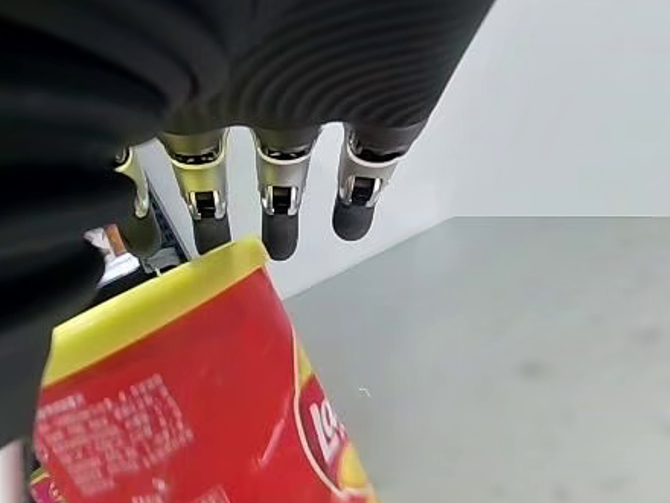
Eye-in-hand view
(1) Tell me if the point at <35, 380> is nearer to the camera than 0.026 m.
(A) Yes
(B) No
Solution: (B) No
(2) Tell me if the point at <417, 444> is nearer to the camera than 0.2 m.
(A) Yes
(B) No
Solution: (B) No
(3) Tell me if the point at <593, 424> is nearer to the camera than 0.1 m.
(A) Yes
(B) No
Solution: (B) No
(4) Tell me if the point at <189, 444> is nearer to the camera than 0.07 m.
(A) No
(B) Yes
Solution: (A) No
(5) Tell me if the point at <623, 432> is nearer to the camera than 0.2 m.
(A) Yes
(B) No
Solution: (B) No
